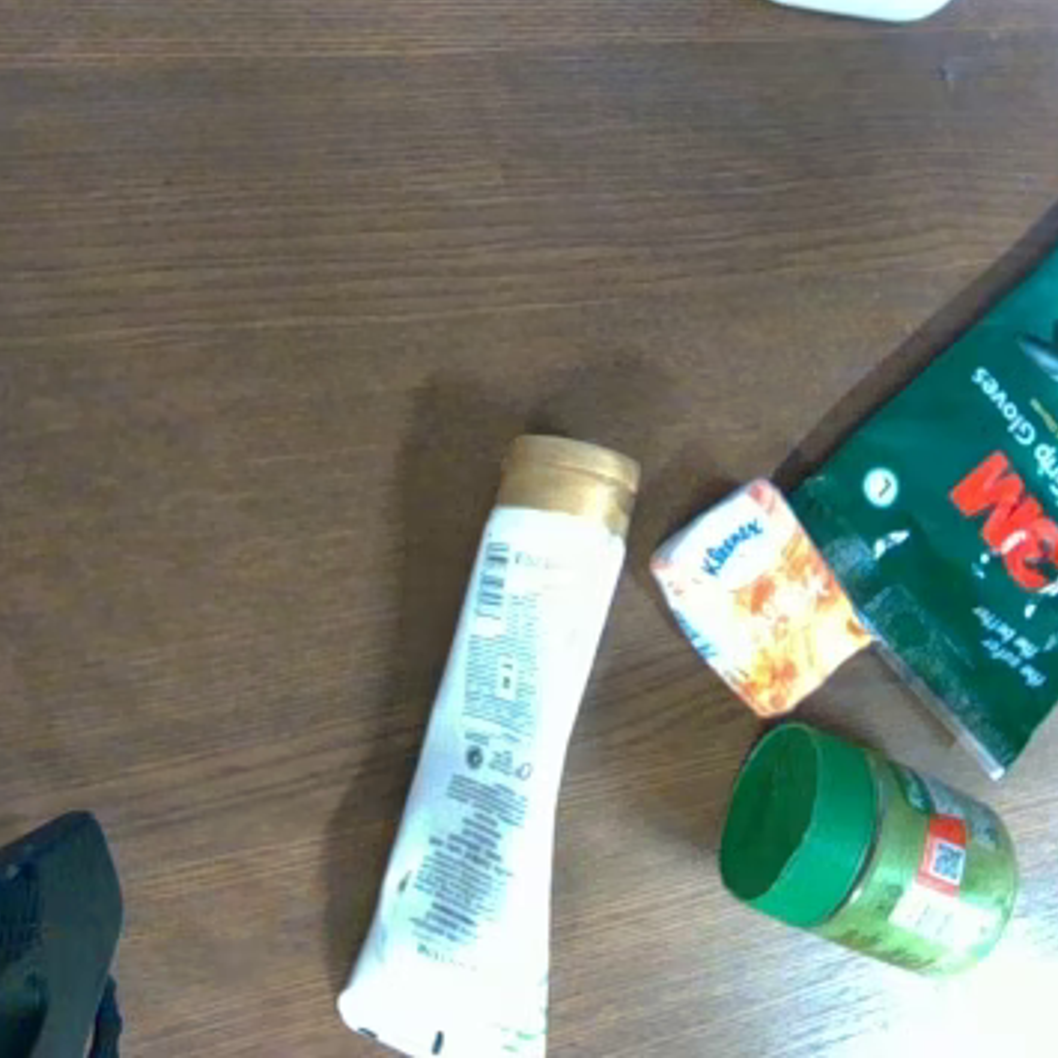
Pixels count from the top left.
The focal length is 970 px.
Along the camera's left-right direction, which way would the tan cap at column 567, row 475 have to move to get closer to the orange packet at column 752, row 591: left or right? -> Right
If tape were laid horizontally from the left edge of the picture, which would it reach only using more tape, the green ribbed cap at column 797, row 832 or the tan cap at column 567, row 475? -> The green ribbed cap
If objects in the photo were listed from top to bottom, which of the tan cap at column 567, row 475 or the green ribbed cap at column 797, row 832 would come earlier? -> The tan cap
